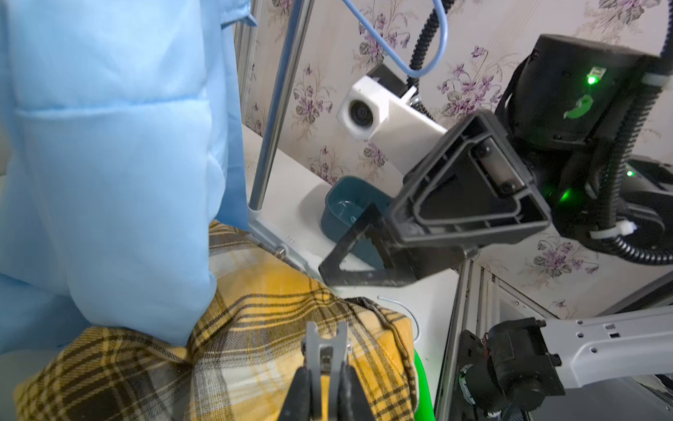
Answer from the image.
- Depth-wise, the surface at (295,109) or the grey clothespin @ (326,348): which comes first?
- The grey clothespin @ (326,348) is the nearer one.
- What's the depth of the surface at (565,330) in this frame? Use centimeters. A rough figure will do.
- Estimated at 35 centimeters.
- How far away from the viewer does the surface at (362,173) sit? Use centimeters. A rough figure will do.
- I'd say 75 centimeters.
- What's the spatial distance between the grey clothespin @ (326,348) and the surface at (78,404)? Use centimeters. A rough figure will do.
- Close to 16 centimeters.
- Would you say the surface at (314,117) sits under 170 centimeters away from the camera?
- Yes.
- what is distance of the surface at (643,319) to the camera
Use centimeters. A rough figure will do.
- That's 33 centimeters.
